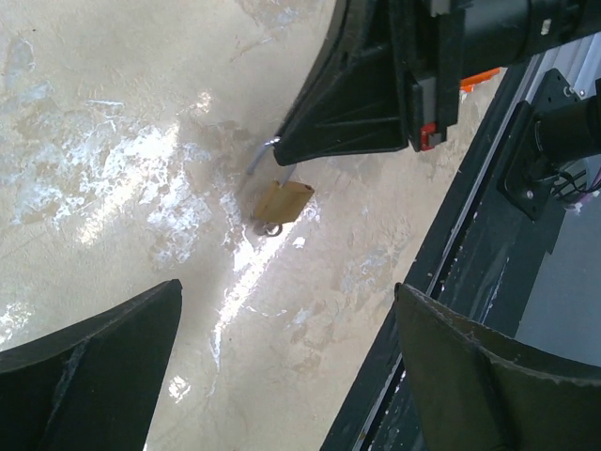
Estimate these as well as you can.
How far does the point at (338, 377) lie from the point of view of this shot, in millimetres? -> Around 303 millimetres.
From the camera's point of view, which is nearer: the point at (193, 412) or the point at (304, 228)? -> Going with the point at (193, 412).
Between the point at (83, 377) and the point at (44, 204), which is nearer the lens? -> Going with the point at (83, 377).
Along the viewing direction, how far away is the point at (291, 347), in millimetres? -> Close to 288 millimetres.
